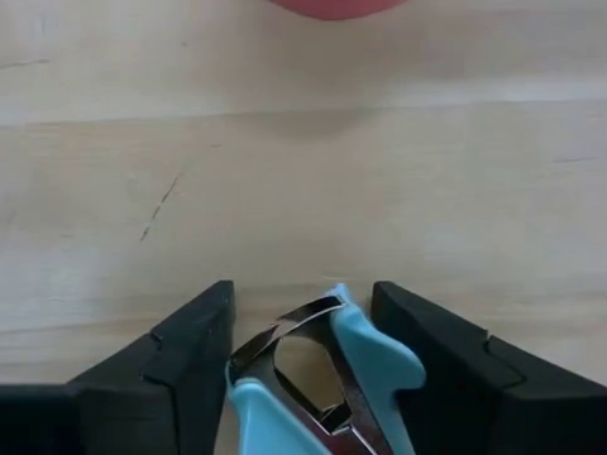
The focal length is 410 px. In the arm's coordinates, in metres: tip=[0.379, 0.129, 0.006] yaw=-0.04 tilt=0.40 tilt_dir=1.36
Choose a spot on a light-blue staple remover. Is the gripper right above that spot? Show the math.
Light-blue staple remover: at (328, 370)
Where the gripper would land: (303, 302)
Error right in the picture ≈ 0.005 m
Error up in the picture ≈ -0.015 m
Picture right, in the arm's axes = (cos(yaw), sin(yaw)) = (cos(-0.04), sin(-0.04)) = (0.999, -0.040)
Picture up, in the arm's axes = (-sin(yaw), cos(yaw)) = (0.040, 0.999)
Move = error right × picture right + error up × picture up = 0.005 × (0.999, -0.040) + (-0.015) × (0.040, 0.999) = (0.004, -0.015) m
Target = tip + move = (0.379, 0.129) + (0.004, -0.015) = (0.383, 0.114) m
Length of the move = √(0.004² + (-0.015)²) = 0.016 m
Lined up (within 0.02 m)? 0.016 < 0.02, so yes
